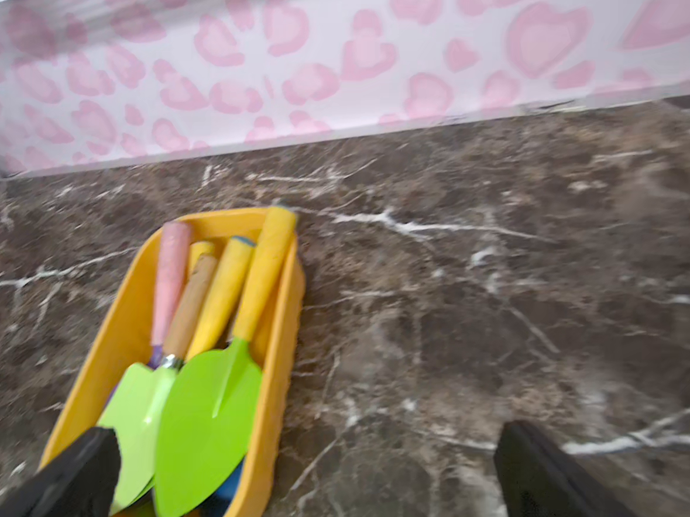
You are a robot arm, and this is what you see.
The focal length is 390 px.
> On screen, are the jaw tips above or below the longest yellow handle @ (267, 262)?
below
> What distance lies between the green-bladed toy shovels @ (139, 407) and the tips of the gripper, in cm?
26.1
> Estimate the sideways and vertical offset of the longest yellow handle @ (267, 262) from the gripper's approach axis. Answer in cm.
left 2.8, down 7.7
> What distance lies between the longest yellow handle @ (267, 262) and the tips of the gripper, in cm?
22.1
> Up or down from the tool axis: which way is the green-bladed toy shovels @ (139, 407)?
down
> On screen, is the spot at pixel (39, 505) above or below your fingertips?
below
